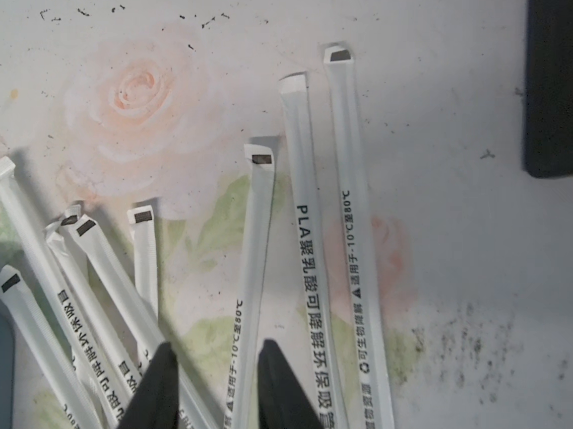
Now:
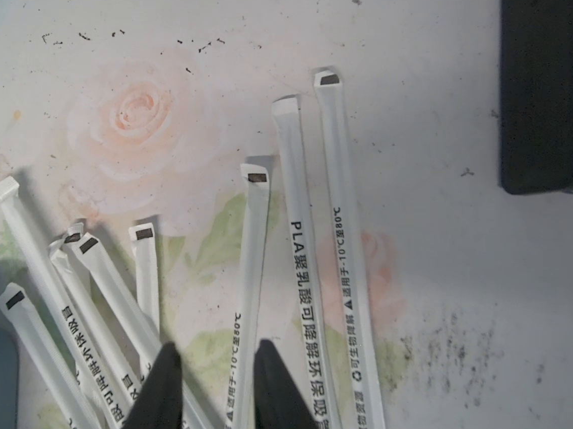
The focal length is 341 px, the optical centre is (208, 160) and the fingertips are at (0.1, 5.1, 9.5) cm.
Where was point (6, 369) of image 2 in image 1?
[2, 354]
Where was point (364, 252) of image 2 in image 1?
[374, 237]
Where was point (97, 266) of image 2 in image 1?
[94, 249]
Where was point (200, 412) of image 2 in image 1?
[199, 401]
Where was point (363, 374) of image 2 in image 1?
[371, 366]
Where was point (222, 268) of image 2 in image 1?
[224, 253]
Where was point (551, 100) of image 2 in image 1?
out of view
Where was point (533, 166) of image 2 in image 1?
[561, 147]
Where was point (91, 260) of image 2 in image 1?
[89, 243]
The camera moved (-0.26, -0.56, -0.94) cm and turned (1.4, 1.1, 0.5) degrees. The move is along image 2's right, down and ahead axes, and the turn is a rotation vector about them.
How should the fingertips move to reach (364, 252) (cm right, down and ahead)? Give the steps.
Same point in image 1: (374, 237)
Lens distortion: small
With the camera's turn undone = (374, 237) rotated by (-1.4, -1.1, -0.5) degrees = (368, 244)
Shift in y = 244 - 252 = -8 px, too small to triangulate
Depth: about 17.5 cm
Right of the camera: about 8.0 cm
Down from the camera: about 4.4 cm
Offset = (right, down, depth) - fingertips = (8.0, 4.4, 17.5) - (0.1, 5.1, 9.5) = (7.9, -0.7, 8.0) cm
Between the fingers? no
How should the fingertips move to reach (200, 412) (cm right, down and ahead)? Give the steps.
Same point in image 1: (199, 401)
Lens distortion: small
With the camera's turn undone = (199, 401) rotated by (-1.4, -1.1, -0.5) degrees = (194, 414)
Shift in x = 194 - 200 = -6 px, too small to triangulate
Depth: about 16.7 cm
Right of the camera: about -0.4 cm
Down from the camera: about 11.5 cm
Offset = (right, down, depth) - fingertips = (-0.4, 11.5, 16.7) - (0.1, 5.1, 9.5) = (-0.5, 6.4, 7.2) cm
Between the fingers? no
